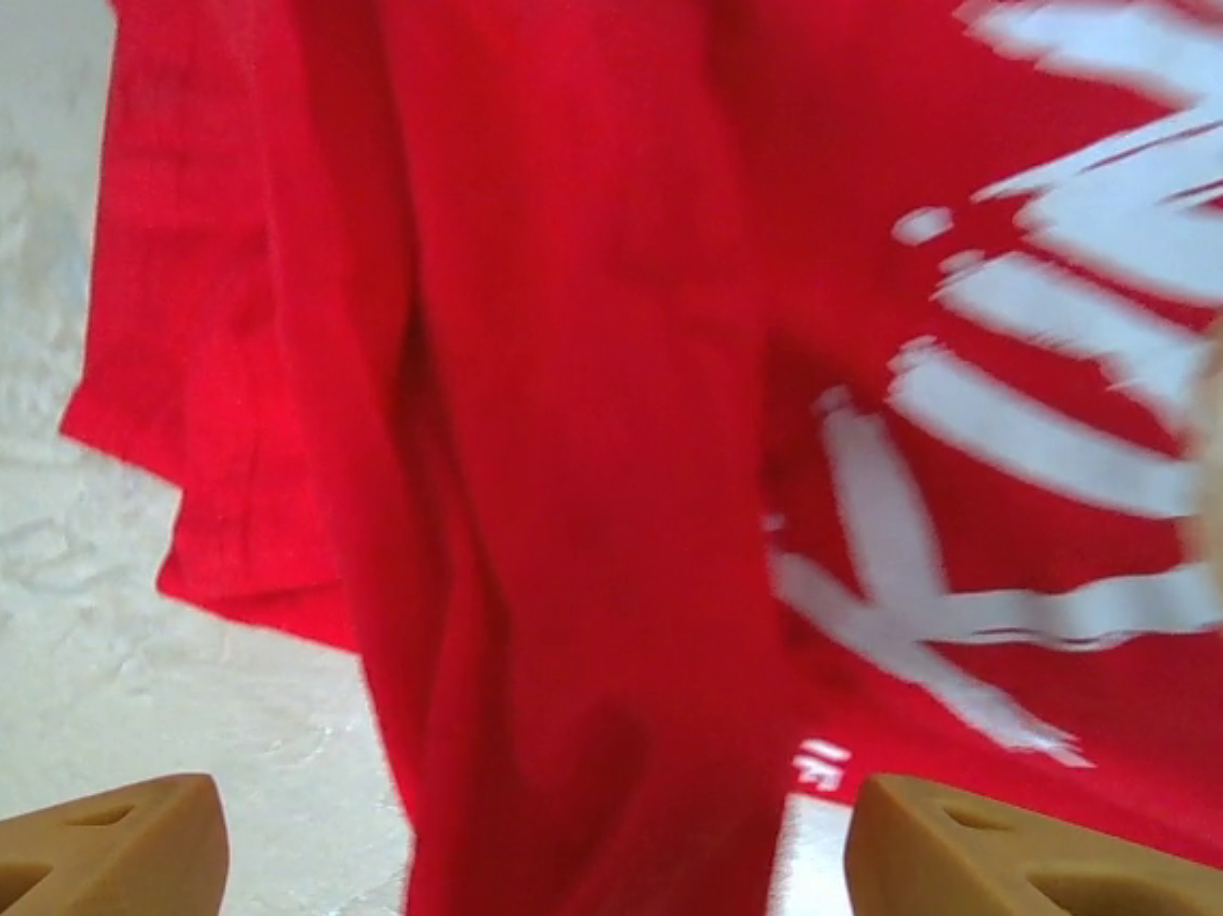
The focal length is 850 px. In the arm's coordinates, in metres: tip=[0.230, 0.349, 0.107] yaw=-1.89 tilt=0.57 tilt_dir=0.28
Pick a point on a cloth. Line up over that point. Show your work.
Cloth: pixel (781, 403)
Spot straight below the gripper: (685, 667)
Error right in the picture ≈ 0.023 m
Error up in the picture ≈ 0.051 m
Picture right, in the arm's axes = (cos(yaw), sin(yaw)) = (cos(-1.89), sin(-1.89)) = (-0.314, -0.949)
Picture up, in the arm's axes = (-sin(yaw), cos(yaw)) = (0.949, -0.314)
Move = error right · picture right + error up · picture up = 0.023 · (-0.314, -0.949) + 0.051 · (0.949, -0.314) = (0.041, -0.038) m
Target = tip + move = (0.230, 0.349) + (0.041, -0.038) = (0.271, 0.311) m
Length of the move = √(0.041² + (-0.038)²) = 0.056 m
Lined up before the move (within 0.02 m)? 0.056 ≥ 0.02, so no
